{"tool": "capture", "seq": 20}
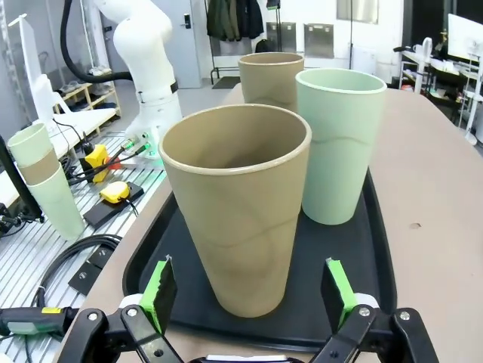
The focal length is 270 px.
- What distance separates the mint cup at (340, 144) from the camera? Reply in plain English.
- In this image, the depth of the mint cup at (340, 144) is roughly 23.2 centimeters.
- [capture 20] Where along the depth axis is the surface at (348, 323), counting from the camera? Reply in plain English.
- As far as I can tell, the surface at (348, 323) is 8.3 centimeters from the camera.
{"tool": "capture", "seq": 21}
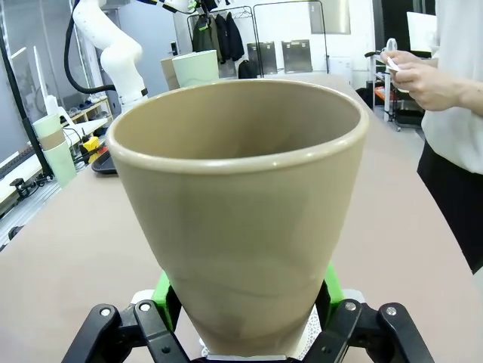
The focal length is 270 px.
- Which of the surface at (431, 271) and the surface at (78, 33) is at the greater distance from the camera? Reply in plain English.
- Given the surface at (431, 271) and the surface at (78, 33), the farther one from the lens is the surface at (78, 33).
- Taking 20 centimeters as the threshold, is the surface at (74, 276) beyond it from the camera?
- Yes
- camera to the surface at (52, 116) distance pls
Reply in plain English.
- The z-distance from the camera to the surface at (52, 116) is 63.4 centimeters.
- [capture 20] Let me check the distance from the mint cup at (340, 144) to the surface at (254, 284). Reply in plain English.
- Taking depth into account, the mint cup at (340, 144) and the surface at (254, 284) are 14.1 centimeters apart.
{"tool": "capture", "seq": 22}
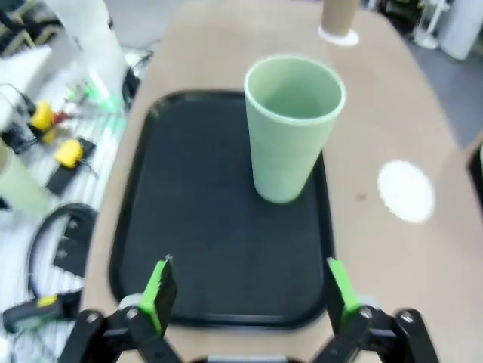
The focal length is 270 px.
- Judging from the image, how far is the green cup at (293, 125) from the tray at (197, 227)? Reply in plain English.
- Measured point to point, the green cup at (293, 125) and the tray at (197, 227) are 18.5 centimeters apart.
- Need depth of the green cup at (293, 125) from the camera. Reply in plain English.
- Along the camera's viewing axis, the green cup at (293, 125) is 19.8 centimeters out.
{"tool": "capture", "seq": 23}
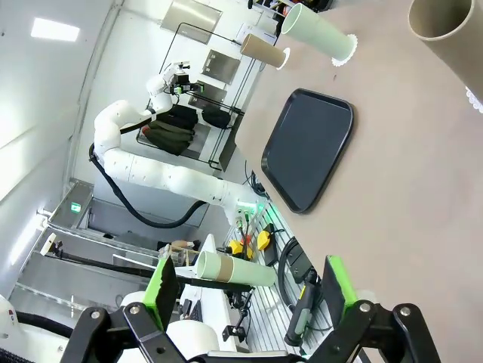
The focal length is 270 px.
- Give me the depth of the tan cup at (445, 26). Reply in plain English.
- As far as I can tell, the tan cup at (445, 26) is 20.3 centimeters from the camera.
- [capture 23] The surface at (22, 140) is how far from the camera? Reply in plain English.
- From where the picture was taken, the surface at (22, 140) is about 239.0 centimeters away.
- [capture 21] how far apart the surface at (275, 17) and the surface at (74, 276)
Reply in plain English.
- The vector from the surface at (275, 17) to the surface at (74, 276) has a length of 430.2 centimeters.
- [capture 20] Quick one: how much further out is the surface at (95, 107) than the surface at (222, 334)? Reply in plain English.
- Relative to the camera, the surface at (95, 107) is deeper than the surface at (222, 334) by 268.6 centimeters.
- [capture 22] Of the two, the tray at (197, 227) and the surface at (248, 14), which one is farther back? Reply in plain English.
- In terms of distance to the camera, between the tray at (197, 227) and the surface at (248, 14) the larger belongs to the surface at (248, 14).
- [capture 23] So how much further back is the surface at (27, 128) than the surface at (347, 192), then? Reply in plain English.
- From the camera, the surface at (27, 128) is more distant than the surface at (347, 192) by 196.3 centimeters.
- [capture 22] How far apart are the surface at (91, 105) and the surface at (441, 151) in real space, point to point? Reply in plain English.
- The actual distance between the surface at (91, 105) and the surface at (441, 151) is close to 79.0 centimeters.
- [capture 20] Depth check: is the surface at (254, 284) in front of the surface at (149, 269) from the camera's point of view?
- Yes
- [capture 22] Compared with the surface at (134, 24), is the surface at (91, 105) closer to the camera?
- Yes
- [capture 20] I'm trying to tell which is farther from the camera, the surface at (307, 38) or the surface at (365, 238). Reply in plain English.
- Ranking the surface at (307, 38) and the surface at (365, 238) by depth, the farther comes out as the surface at (307, 38).
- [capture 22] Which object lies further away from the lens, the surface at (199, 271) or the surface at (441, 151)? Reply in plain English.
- Seen from the camera, of the surface at (199, 271) and the surface at (441, 151) the further one is the surface at (441, 151).
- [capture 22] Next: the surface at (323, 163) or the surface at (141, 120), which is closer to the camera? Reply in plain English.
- Of the surface at (323, 163) and the surface at (141, 120), nearest the camera position is the surface at (323, 163).
